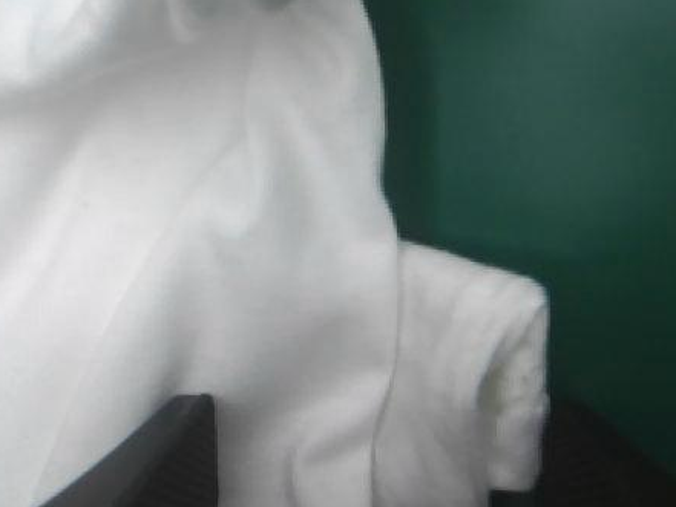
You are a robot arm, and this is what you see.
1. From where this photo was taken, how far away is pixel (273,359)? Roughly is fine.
13 cm
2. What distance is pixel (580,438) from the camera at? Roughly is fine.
10 cm
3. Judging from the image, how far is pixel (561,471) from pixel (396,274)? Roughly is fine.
4 cm
